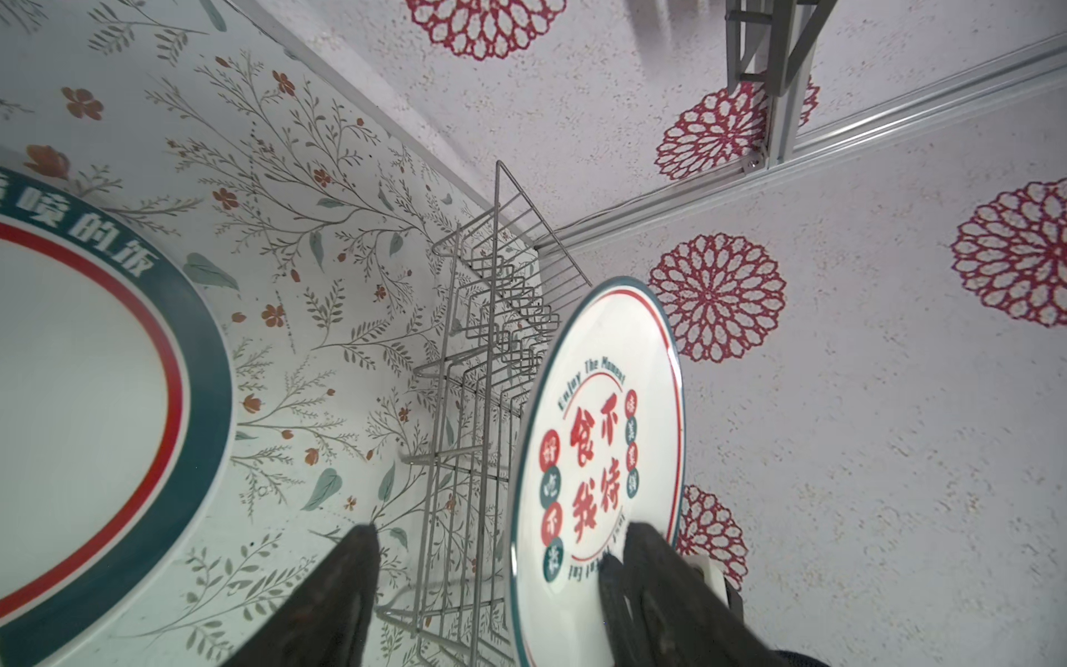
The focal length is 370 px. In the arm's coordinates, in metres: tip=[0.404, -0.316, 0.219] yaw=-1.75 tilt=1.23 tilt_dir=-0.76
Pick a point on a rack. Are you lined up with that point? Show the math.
Rack: at (439, 612)
Spot straight below the gripper: (167, 535)
Error right in the image: about 0.208 m
Error up in the image: about -0.061 m
Image right, in the arm's axes = (cos(yaw), sin(yaw)) = (cos(-1.75), sin(-1.75)) = (-0.178, -0.984)
Image up, in the arm's axes = (-sin(yaw), cos(yaw)) = (0.984, -0.178)
Move = error right * image right + error up * image up = 0.208 * (-0.178, -0.984) + (-0.061) * (0.984, -0.178) = (-0.097, -0.194) m
Goal = tip + move = (0.404, -0.316) + (-0.097, -0.194) = (0.307, -0.510) m
Length of the move = sqrt((-0.097)^2 + (-0.194)^2) = 0.217 m
Lined up (within 0.02 m)? 0.217 >= 0.02, so no
